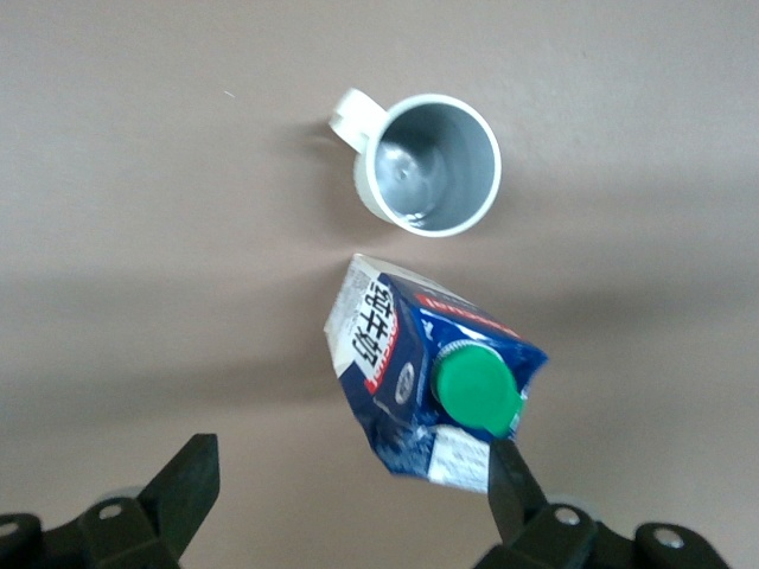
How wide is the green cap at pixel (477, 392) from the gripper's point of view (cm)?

~4.2 cm

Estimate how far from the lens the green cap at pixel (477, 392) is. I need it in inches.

~7.5 in

